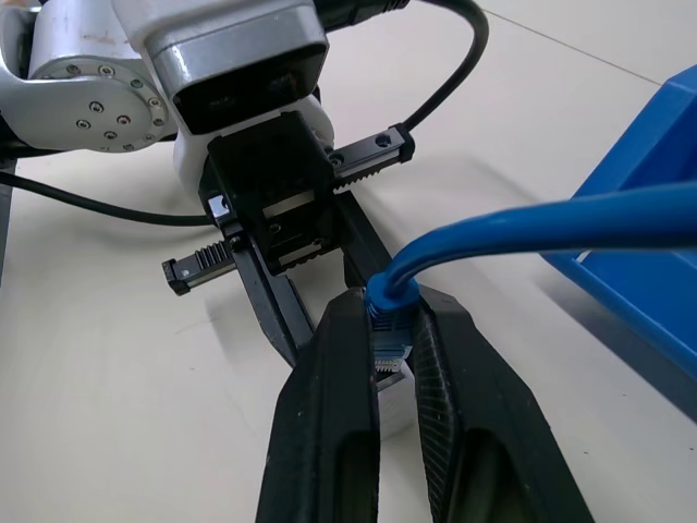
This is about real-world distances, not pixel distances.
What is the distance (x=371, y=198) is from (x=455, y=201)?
4.4 centimetres

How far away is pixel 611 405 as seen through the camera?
0.151m

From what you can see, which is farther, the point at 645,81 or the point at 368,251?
the point at 645,81

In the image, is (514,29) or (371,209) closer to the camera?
(371,209)

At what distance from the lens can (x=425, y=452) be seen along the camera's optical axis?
75 mm

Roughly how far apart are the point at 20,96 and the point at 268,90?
0.113m

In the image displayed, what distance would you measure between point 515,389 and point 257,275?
0.093 meters

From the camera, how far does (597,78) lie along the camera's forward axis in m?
0.282

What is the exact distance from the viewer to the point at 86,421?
173 millimetres

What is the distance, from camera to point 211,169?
0.468ft

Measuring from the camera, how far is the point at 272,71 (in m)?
0.104

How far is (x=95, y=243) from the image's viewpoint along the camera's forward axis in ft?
0.766

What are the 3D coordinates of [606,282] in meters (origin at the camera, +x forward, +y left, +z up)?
(0.138, -0.085, -0.007)

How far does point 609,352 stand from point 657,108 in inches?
3.47

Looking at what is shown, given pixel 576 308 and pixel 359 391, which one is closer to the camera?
pixel 359 391

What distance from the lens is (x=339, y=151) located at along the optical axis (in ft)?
0.510

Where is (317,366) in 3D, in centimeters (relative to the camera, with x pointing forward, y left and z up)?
(6.8, 0.4, -1.6)

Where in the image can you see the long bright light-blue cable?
(523, 223)
